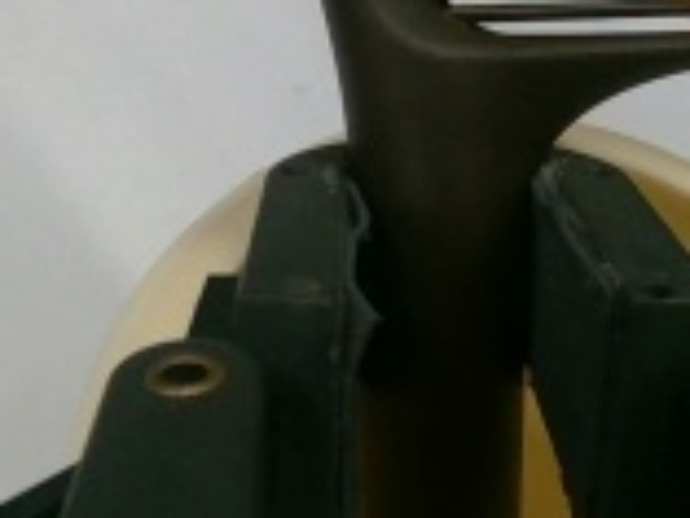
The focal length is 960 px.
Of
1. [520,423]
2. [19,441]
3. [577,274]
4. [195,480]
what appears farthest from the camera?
[19,441]

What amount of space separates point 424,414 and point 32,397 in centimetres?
12.7

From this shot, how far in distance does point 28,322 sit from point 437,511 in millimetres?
134

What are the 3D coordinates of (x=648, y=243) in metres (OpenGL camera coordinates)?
(0.026, 0.001, -0.082)

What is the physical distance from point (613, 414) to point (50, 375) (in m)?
0.154

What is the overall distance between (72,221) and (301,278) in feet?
0.518

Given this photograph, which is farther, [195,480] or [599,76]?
[599,76]

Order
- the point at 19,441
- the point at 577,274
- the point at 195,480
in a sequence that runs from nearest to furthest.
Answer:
the point at 195,480 → the point at 577,274 → the point at 19,441

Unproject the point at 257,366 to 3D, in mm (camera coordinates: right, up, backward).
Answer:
(-7, -8, -73)

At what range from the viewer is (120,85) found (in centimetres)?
24.6

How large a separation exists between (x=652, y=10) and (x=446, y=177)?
25mm

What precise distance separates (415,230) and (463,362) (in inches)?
0.57

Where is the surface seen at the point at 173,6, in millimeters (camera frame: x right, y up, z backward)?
(-47, 70, -261)

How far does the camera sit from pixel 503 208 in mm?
93

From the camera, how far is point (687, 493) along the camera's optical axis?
0.254ft

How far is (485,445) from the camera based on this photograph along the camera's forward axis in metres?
0.100

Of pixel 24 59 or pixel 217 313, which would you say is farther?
pixel 24 59

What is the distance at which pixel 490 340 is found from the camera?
97 mm

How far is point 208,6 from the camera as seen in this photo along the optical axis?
0.858 feet

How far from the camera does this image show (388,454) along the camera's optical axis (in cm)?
10.1

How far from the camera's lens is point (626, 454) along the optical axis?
7.7cm

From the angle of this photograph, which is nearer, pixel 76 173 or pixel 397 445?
pixel 397 445

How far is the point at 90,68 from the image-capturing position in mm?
248
